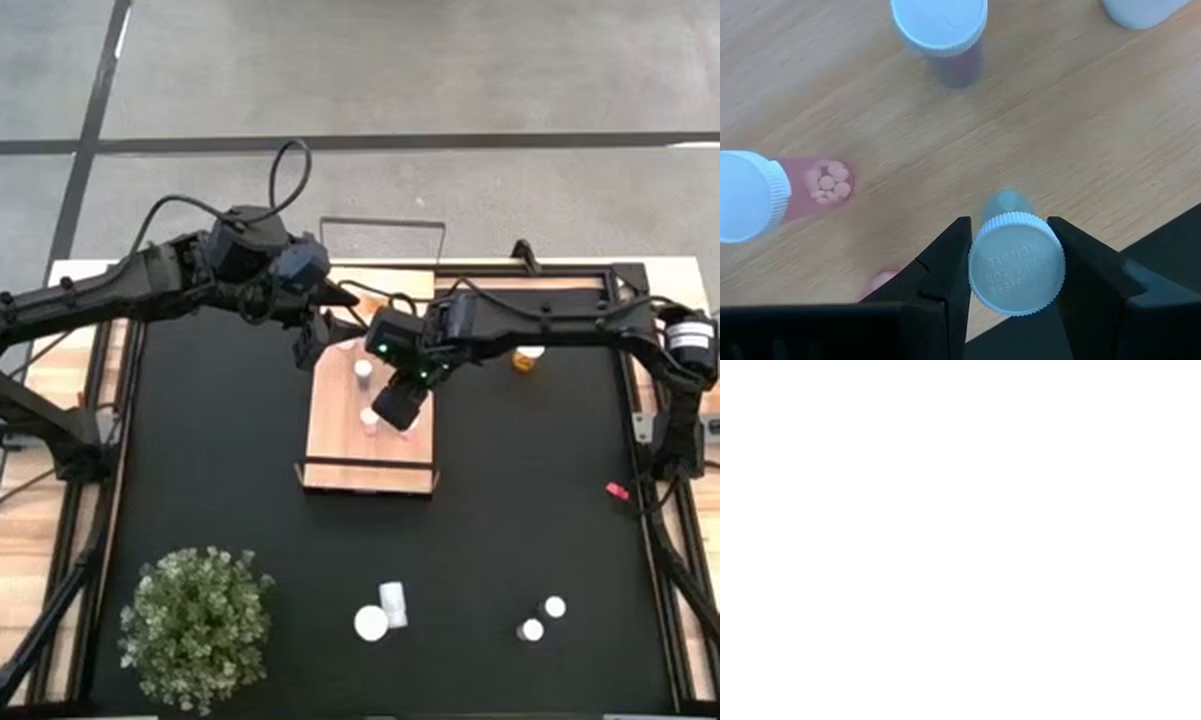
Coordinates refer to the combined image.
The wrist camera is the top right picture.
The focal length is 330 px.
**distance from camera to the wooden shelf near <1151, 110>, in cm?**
14.5 cm

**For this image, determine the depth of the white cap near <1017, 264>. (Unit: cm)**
8.4 cm

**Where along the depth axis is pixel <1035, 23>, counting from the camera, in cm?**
14.7 cm

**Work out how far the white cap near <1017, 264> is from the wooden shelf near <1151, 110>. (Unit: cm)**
10.9 cm

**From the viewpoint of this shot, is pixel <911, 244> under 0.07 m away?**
No

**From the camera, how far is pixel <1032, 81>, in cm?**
14.8 cm

